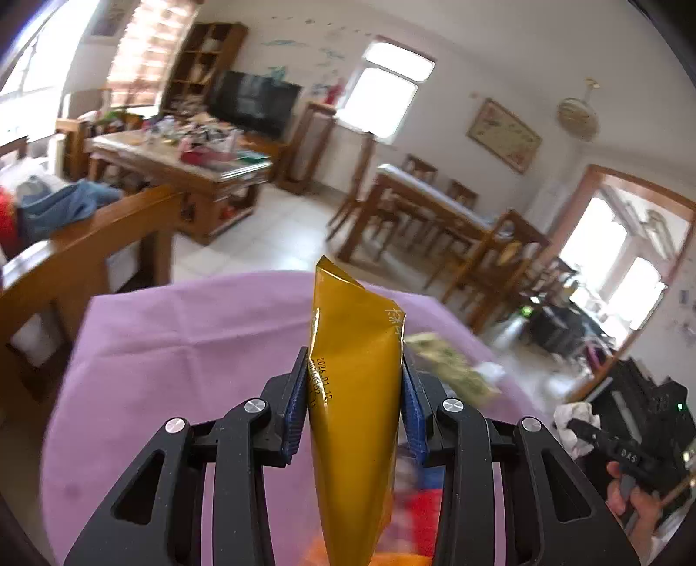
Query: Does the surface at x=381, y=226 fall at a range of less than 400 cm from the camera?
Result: Yep.
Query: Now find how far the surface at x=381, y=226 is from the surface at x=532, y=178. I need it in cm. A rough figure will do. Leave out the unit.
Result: 222
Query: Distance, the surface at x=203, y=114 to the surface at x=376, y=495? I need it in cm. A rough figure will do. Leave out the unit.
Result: 243
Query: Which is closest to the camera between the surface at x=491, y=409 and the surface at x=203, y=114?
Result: surface at x=491, y=409
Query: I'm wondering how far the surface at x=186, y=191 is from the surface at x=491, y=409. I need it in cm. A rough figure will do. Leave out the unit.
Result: 161
